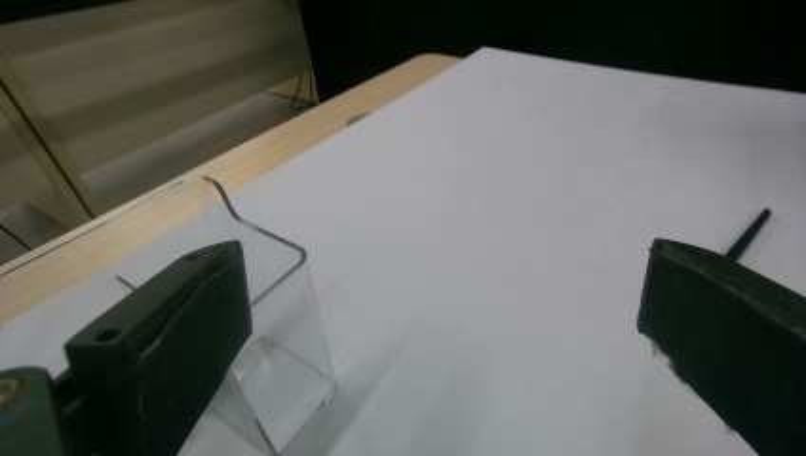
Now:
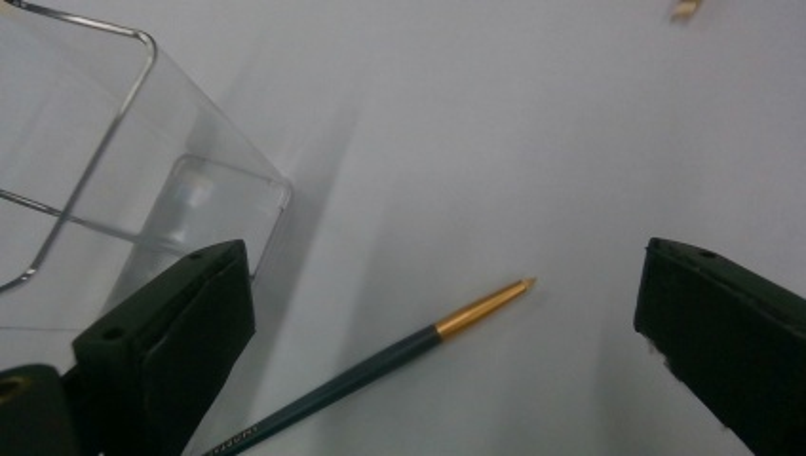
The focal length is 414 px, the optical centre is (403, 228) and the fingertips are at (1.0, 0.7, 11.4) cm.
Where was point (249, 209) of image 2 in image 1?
[298, 392]
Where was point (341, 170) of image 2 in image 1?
[383, 381]
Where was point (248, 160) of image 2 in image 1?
[313, 351]
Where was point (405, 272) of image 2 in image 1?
out of view
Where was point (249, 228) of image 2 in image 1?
[292, 408]
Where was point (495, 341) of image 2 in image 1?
out of view
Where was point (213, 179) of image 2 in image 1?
[275, 363]
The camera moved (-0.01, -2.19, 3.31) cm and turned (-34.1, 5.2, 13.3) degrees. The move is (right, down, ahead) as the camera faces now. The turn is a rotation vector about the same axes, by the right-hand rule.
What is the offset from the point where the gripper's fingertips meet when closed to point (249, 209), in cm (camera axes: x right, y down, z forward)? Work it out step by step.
Match in image 1: (298, 392)
Lens distortion: small
With the camera's turn undone = (298, 392) rotated by (34.1, -5.2, -13.3) degrees = (275, 163)
Parallax in y = 163 − 209 = -46 px
Pixels from centre = 163 − 228 = -65 px
Depth = (focal length × move down − pixels from centre × move ahead) / parallax = (414 × (-2.19) − (-65) × 3.31) / (-46) = (-906.66 − (-215.15)) / (-46) = -691.51 / (-46) = 15.0 cm
Right of the camera = (x − centre x) × depth / focal length = (249 − 403) × 15.0 / 414 = -5.6 cm
Down from the camera = (y − centre y) × depth / focal length = (209 − 228) × 15.0 / 414 = -0.7 cm
From the fingertips = (right, down, depth) − fingertips = (-5.6, -0.7, 15.0) − (1.0, 0.7, 11.4) = (-6.6, -1.4, 3.6) cm
Between the fingers? no
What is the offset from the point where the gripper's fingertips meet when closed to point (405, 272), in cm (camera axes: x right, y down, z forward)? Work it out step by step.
Match in image 1: out of view, so can't triangulate
Estimated depth ≈ 15.9 cm
Right of the camera = (x − centre x) × depth / focal length = (405 − 403) × 15.9 / 414 = 0.1 cm
Down from the camera = (y − centre y) × depth / focal length = (272 − 228) × 15.9 / 414 = 1.7 cm
From the fingertips = (right, down, depth) − fingertips = (0.1, 1.7, 15.9) − (1.0, 0.7, 11.4) = (-0.9, 1.0, 4.5) cm
Between the fingers? no
